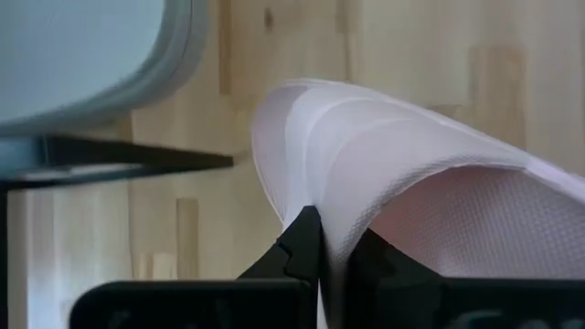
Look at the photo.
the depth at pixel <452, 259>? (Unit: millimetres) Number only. 119
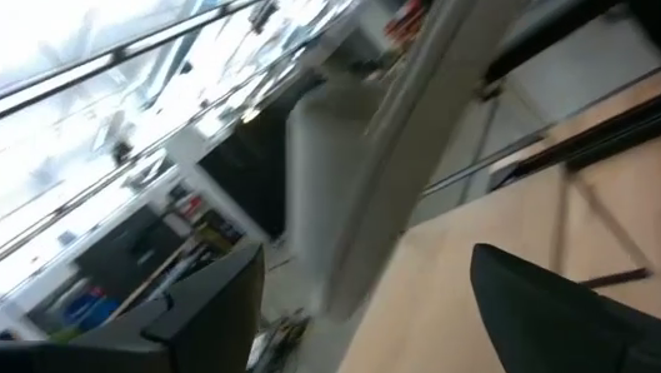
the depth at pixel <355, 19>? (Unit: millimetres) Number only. 4679
